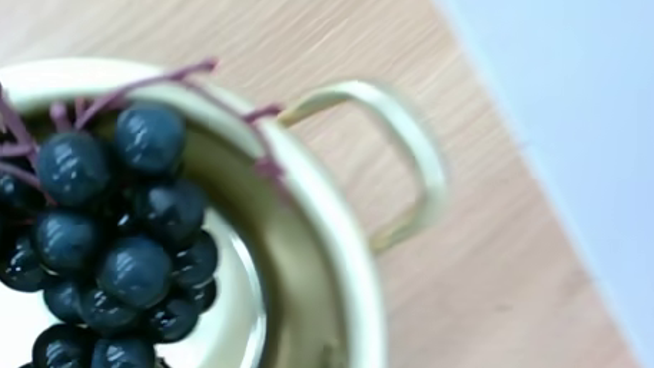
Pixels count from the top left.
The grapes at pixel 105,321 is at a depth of 16.0 cm.
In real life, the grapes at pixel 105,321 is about 1.6 cm long.
